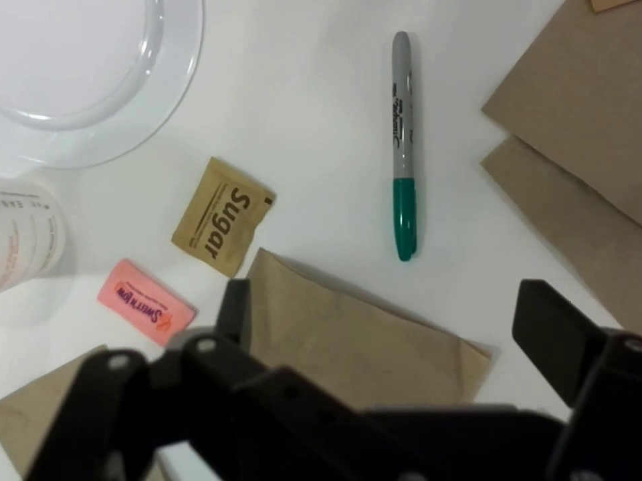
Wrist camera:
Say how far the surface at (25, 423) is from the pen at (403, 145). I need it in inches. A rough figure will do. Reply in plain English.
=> The estimated distance from the pen at (403, 145) to the surface at (25, 423) is 13 in.
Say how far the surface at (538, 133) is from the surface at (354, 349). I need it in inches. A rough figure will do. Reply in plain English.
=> The estimated distance from the surface at (354, 349) to the surface at (538, 133) is 7 in.
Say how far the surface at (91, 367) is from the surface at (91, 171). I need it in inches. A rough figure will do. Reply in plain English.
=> The estimated distance from the surface at (91, 171) to the surface at (91, 367) is 10 in.
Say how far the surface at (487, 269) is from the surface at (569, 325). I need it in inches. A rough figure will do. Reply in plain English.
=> The estimated distance from the surface at (569, 325) to the surface at (487, 269) is 7 in.
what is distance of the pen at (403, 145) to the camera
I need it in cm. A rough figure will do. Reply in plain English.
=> The distance from the camera to the pen at (403, 145) is 30 cm.
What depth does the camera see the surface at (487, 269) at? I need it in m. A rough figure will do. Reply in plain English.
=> Measured from the camera, the surface at (487, 269) is 0.31 m away.
